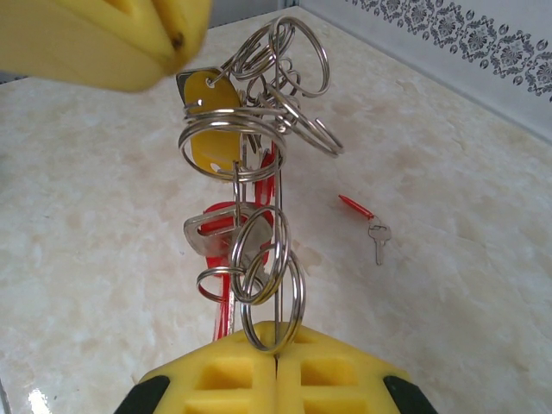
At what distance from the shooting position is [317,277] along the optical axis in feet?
1.14

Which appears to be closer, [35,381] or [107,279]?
[35,381]

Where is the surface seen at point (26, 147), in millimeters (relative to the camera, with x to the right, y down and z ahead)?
(-328, -83, 440)

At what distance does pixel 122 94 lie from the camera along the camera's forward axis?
52.6cm

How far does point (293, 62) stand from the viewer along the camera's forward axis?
2.017 ft

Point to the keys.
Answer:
(214, 237)

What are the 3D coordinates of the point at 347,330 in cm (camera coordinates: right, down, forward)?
(6.6, 11.1, 31.4)

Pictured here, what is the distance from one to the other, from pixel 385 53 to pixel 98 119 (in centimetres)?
52.8

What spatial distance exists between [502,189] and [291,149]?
0.924ft

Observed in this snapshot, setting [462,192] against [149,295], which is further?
[462,192]

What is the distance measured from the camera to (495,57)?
54.6 cm

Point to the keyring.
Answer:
(278, 216)

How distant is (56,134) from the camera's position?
458mm

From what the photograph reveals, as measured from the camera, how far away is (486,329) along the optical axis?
0.32 meters

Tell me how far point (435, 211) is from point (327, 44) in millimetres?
427

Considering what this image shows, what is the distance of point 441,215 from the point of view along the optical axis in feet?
1.34

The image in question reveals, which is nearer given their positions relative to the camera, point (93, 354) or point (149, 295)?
point (93, 354)

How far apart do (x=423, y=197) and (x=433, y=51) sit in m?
0.35

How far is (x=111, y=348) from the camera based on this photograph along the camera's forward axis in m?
0.29
